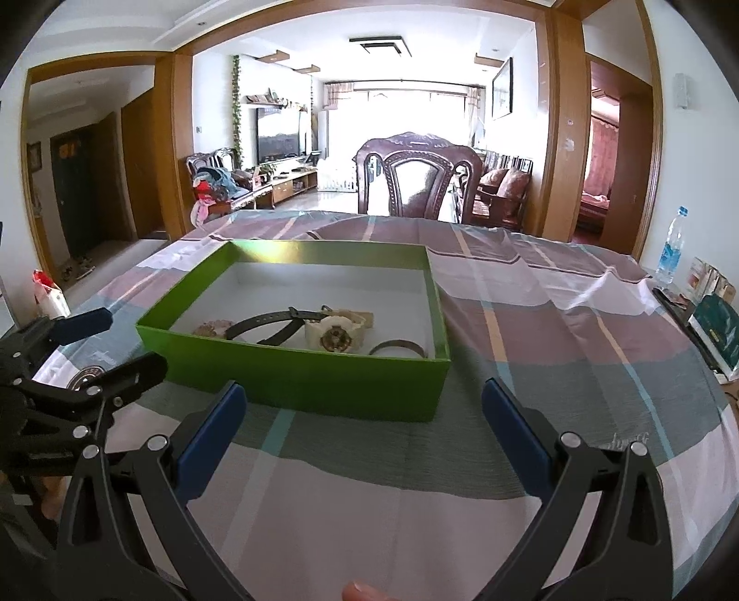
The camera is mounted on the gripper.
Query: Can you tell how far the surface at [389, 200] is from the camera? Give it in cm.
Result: Estimated at 97.6 centimetres.
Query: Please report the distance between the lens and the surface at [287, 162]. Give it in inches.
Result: It's about 166.5 inches away.
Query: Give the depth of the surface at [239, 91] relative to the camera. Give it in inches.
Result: Around 111.4 inches.
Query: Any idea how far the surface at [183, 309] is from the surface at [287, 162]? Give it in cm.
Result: The distance is about 470.7 centimetres.
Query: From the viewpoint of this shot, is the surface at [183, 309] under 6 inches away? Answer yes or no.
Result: No.
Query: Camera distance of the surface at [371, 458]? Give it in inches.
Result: Somewhere near 7.5 inches.
